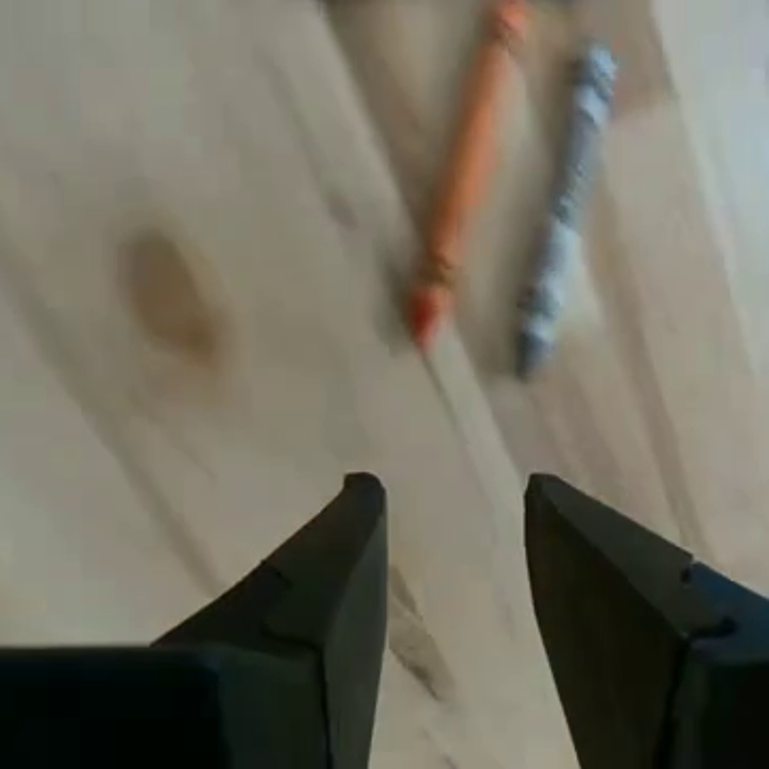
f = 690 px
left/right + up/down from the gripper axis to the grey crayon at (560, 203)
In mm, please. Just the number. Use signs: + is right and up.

(+34, +35)

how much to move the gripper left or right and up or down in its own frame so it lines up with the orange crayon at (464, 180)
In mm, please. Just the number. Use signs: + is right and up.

(+6, +42)

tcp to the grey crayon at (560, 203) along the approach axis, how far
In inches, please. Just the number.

4.1

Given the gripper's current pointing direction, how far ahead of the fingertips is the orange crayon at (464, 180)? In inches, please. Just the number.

3.7

